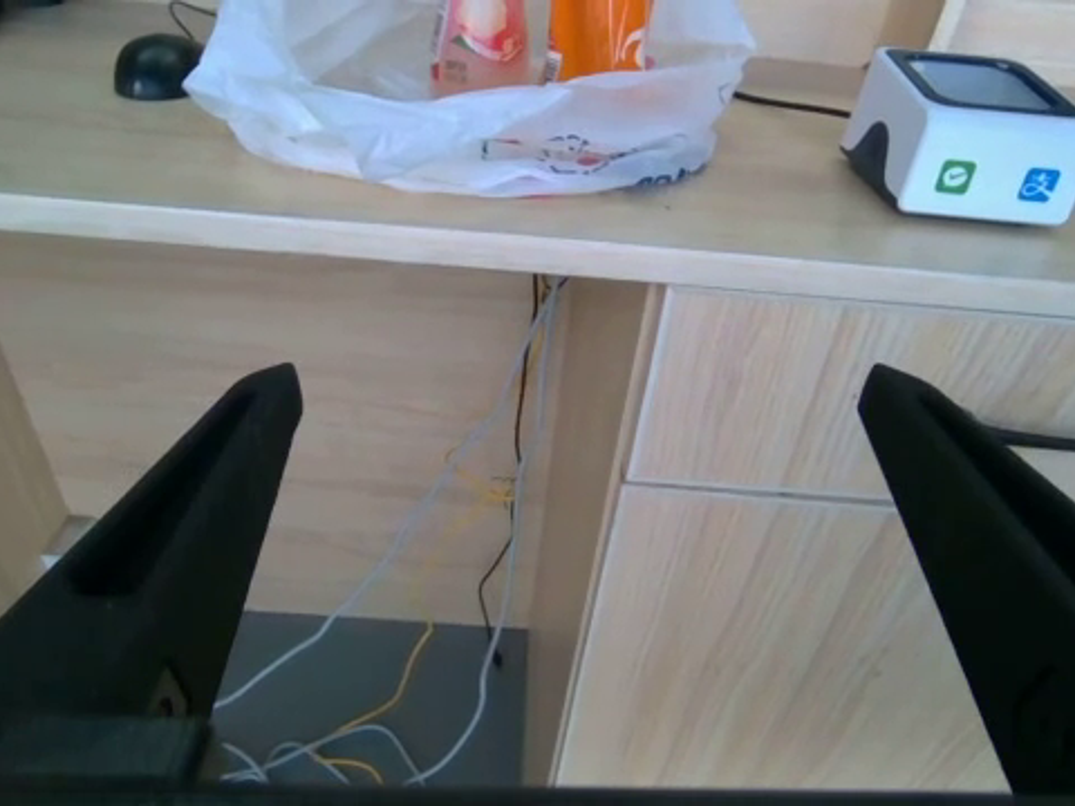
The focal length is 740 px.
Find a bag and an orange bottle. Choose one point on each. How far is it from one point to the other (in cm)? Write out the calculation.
Bag: pixel (471, 146), depth ≈ 35.7 cm
Orange bottle: pixel (610, 52), depth ≈ 42.1 cm
Difference in the image plane ≈ 10.8 cm
Depth difference = 42.1 − 35.7 = 6.4 cm
Distance = √(difference in the image plane² + depth difference²) = √(10.8² + 6.4²) = 12.6 cm
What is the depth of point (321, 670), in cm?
122.4
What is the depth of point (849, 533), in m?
0.485
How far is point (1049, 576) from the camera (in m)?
0.087
